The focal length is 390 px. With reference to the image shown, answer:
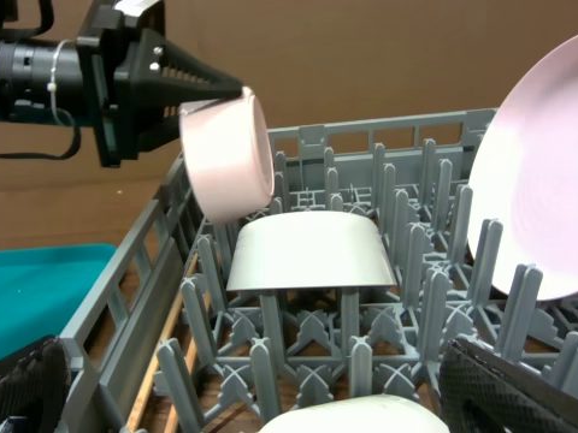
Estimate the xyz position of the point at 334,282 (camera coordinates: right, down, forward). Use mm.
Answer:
(25, 37, 223)

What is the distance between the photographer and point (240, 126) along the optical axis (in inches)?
10.31

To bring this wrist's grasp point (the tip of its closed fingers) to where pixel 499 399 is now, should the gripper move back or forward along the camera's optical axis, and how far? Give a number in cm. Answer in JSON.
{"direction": "back", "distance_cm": 1.7}

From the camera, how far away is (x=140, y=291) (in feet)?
0.972

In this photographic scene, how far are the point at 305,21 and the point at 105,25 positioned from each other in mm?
349

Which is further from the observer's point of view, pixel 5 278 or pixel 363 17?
pixel 363 17

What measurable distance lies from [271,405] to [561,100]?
30.7cm

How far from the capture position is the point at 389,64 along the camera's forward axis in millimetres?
543

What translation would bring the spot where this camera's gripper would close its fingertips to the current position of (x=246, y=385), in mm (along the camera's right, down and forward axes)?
(-19, 77, 160)

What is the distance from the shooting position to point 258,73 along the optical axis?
550 millimetres

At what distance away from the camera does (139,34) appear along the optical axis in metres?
0.243

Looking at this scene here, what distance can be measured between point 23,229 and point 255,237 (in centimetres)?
45.5

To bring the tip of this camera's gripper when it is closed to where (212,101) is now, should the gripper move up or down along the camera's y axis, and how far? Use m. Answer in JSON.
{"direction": "up", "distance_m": 0.114}

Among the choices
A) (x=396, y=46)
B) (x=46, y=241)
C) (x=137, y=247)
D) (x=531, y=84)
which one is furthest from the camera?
(x=396, y=46)

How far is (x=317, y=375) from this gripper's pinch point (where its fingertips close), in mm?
169

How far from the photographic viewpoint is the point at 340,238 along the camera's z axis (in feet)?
0.780

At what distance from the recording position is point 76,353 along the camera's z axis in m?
0.208

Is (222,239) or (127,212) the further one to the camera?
(127,212)

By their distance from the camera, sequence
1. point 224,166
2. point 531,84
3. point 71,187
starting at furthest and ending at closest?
point 71,187
point 531,84
point 224,166

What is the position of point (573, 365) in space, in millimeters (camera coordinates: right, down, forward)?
(134, 70, 197)

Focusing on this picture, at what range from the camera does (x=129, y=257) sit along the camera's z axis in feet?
0.914

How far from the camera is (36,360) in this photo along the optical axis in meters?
0.078

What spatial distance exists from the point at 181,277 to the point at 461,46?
463 millimetres

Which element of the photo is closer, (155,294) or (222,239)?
(155,294)

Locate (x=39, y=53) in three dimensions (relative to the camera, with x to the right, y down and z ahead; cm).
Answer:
(-15.5, -10.1, 22.7)

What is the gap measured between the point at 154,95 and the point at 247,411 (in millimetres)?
221

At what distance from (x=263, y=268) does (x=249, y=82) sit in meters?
0.393
